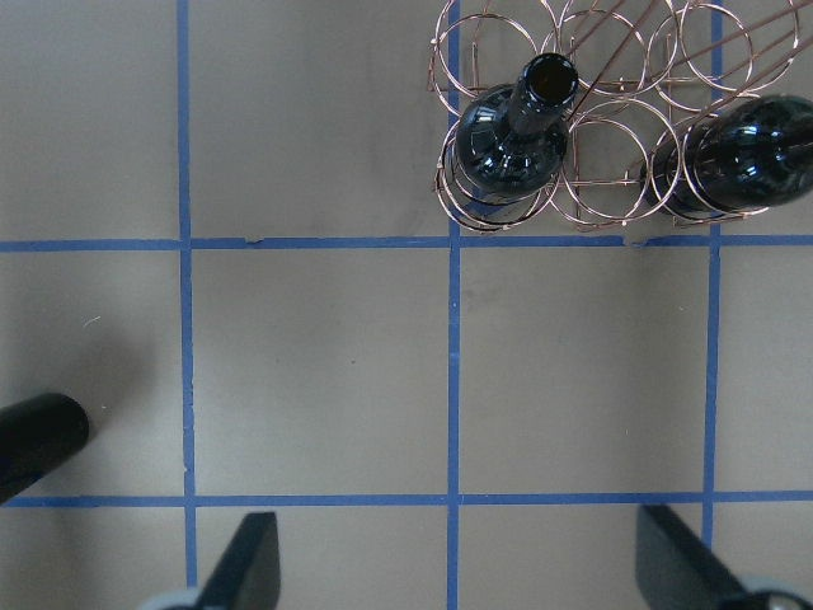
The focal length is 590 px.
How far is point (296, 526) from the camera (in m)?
0.55
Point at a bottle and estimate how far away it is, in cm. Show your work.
Location: (512, 130)
Opposite edges: (495, 88), (555, 173)
Apparent span = sqrt((555 - 495)**2 + (173 - 88)**2) = 104 px
True span ~ 6.5 cm
Distance = focal length * true span / apparent span = 590 * 6.5 / 104 = 36.9 cm
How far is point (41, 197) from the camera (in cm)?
53.1
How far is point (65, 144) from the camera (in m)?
0.53
